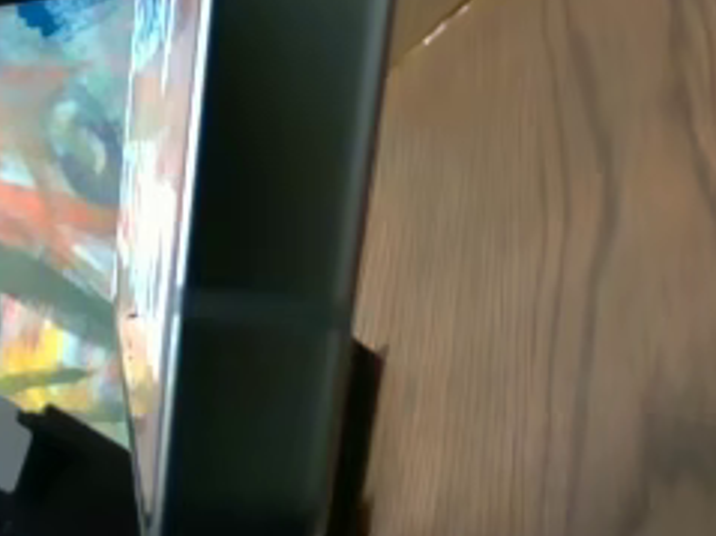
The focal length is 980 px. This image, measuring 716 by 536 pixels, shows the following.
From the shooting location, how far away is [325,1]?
0.064 meters

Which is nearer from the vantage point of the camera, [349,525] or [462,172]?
[349,525]

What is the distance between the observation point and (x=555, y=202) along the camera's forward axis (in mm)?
522

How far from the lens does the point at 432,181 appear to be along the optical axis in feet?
2.126

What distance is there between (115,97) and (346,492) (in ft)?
1.855

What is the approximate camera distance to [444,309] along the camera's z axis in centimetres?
53.9

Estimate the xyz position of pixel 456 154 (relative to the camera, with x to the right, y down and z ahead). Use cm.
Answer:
(5.9, -7.0, 64.5)

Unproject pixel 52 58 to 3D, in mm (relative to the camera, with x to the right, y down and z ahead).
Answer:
(-289, -200, 908)

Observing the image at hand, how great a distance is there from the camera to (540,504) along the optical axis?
0.391 metres

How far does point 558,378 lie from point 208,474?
0.377m

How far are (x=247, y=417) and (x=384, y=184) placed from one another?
64.3cm

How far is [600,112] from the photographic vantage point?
541mm

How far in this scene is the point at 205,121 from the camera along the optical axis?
64 mm

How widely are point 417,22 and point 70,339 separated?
1.968ft

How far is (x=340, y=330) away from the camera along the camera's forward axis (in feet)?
0.223

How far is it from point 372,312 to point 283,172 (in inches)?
21.05

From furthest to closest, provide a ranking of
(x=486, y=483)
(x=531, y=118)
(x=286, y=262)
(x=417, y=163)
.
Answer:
(x=417, y=163)
(x=531, y=118)
(x=486, y=483)
(x=286, y=262)

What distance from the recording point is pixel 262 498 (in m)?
0.069

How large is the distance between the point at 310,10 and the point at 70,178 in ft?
3.239

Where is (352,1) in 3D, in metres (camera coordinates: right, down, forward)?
(-0.001, -0.017, 0.064)

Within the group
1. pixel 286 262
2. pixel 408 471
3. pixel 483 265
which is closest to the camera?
pixel 286 262

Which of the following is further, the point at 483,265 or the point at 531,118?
the point at 531,118
